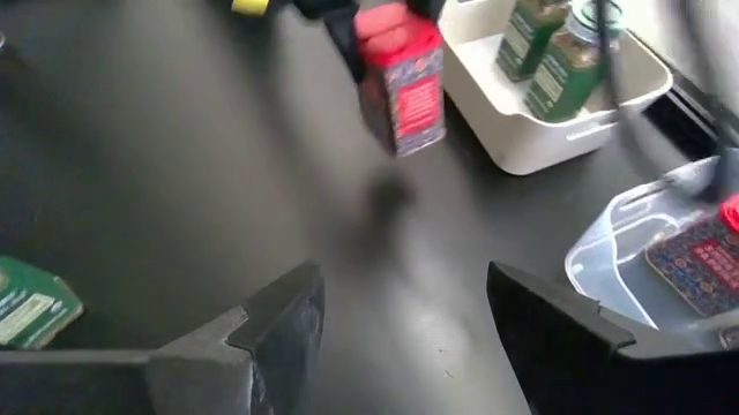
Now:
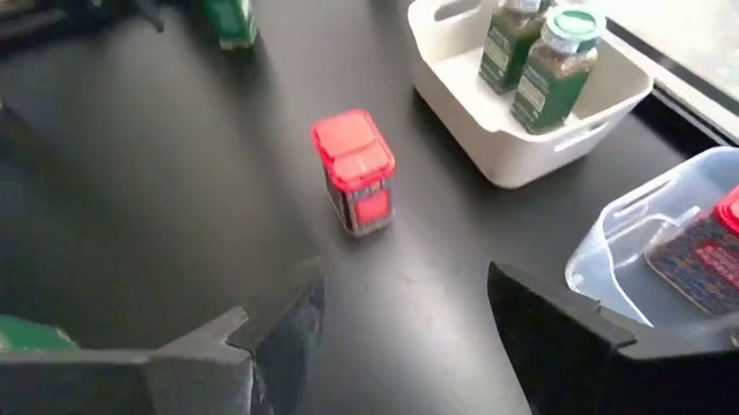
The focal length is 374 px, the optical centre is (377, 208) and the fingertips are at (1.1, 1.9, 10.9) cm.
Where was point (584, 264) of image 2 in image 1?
[587, 255]
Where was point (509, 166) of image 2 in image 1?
[520, 152]
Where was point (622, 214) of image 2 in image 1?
[627, 209]
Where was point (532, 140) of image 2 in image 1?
[548, 126]
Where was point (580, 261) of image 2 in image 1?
[582, 251]
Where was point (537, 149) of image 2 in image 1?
[550, 137]
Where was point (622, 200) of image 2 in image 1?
[630, 192]
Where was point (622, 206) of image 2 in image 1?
[627, 202]
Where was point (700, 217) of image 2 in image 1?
[702, 218]
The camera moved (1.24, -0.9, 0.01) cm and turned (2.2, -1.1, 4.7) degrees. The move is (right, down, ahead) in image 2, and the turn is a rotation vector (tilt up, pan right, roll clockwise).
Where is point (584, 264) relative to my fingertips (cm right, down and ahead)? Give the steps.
In image 1: (587, 255)
Lens distortion: small
Corrected for the turn = (587, 255) rotated by (-2.2, 1.1, -4.7) degrees = (601, 252)
Parallax in x = 601 − 584 = 17 px
Pixels from centre = 601 − 377 = 224 px
Depth = (focal length × move right − pixels from centre × move ahead) ÷ parallax = (374 × 1.24 − 224 × 0.01) ÷ 17 = (463.76 − 2.24) ÷ 17 = 461.52 ÷ 17 = 27.1 cm
Right of the camera = (x − centre x) × depth ÷ focal length = (584 − 377) × 27.1 ÷ 374 = 15.0 cm
Down from the camera = (y − centre y) × depth ÷ focal length = (264 − 208) × 27.1 ÷ 374 = 4.1 cm
From the fingertips = (right, down, depth) − fingertips = (15.0, 4.1, 27.1) − (1.1, 1.9, 10.9) = (13.9, 2.2, 16.2) cm
Between the fingers? no
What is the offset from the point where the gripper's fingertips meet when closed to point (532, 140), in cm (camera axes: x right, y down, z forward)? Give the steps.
In image 1: (548, 126)
Lens distortion: small
Corrected for the turn = (548, 126) rotated by (-2.2, 1.1, -4.7) degrees = (549, 126)
Parallax in x = 549 − 532 = 17 px
Pixels from centre = 549 − 377 = 172 px
Depth = (focal length × move right − pixels from centre × move ahead) ÷ parallax = (374 × 1.24 − 172 × 0.01) ÷ 17 = (463.76 − 1.72) ÷ 17 = 462.04 ÷ 17 = 27.2 cm
Right of the camera = (x − centre x) × depth ÷ focal length = (532 − 377) × 27.2 ÷ 374 = 11.3 cm
Down from the camera = (y − centre y) × depth ÷ focal length = (140 − 208) × 27.2 ÷ 374 = -4.9 cm
From the fingertips = (right, down, depth) − fingertips = (11.3, -4.9, 27.2) − (1.1, 1.9, 10.9) = (10.2, -6.8, 16.3) cm
Between the fingers? no
